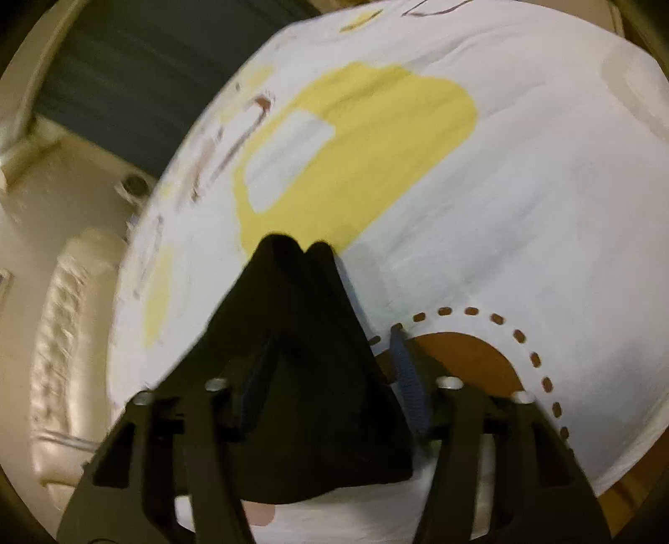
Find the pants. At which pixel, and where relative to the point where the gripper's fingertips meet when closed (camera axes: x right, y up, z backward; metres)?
[309,356], offset (-0.014, -0.007, 0.006)

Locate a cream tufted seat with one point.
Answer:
[67, 334]

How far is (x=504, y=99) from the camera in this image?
10.8 centimetres

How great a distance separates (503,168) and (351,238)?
9.5cm

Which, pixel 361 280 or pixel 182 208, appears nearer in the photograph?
pixel 361 280

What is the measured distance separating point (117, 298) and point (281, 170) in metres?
1.508

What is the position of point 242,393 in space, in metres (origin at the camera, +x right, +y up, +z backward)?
(-0.029, -0.039, -0.071)

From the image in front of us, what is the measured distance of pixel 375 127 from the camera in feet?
0.547

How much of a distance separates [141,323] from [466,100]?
27.12 inches

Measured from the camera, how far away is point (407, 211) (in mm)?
132

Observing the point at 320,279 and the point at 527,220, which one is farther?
the point at 320,279

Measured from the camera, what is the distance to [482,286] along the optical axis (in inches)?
3.85

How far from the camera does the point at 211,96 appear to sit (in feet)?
6.599

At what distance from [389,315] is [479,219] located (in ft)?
0.211

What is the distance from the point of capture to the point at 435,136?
0.438 ft

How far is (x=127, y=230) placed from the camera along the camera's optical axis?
1.698 m

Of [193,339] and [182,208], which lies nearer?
[193,339]

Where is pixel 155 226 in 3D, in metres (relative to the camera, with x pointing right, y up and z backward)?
(-0.606, 0.147, -0.707)

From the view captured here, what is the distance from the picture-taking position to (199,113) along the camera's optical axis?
6.872ft
